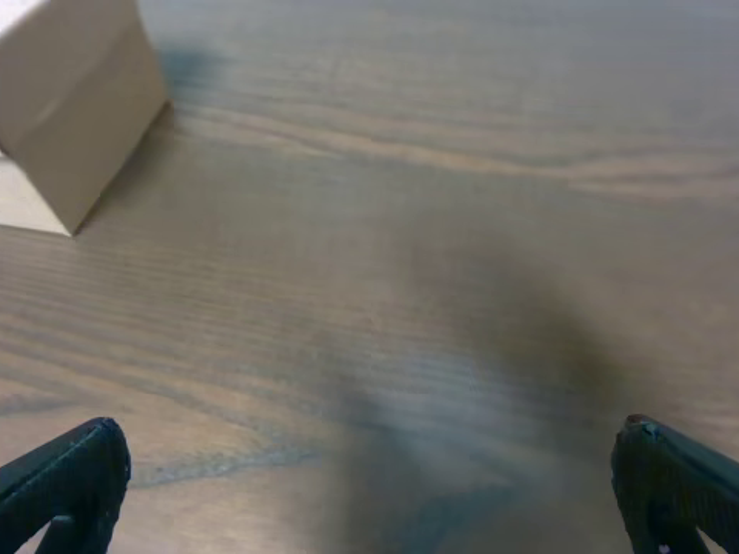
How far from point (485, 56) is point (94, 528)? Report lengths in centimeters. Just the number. 39.0
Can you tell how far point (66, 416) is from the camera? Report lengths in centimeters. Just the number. 21.8
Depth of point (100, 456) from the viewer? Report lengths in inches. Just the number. 3.4
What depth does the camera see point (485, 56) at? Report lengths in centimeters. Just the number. 38.2
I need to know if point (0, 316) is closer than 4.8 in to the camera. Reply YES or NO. NO
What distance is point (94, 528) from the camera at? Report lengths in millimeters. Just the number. 85
